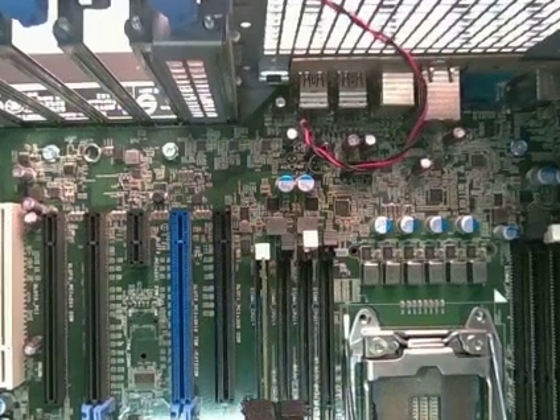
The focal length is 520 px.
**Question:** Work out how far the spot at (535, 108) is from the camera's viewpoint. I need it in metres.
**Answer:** 0.263 m

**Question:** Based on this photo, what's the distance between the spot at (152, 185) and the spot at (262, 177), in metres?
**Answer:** 0.054 m

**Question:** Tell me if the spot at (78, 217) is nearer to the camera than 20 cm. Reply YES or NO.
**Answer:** NO

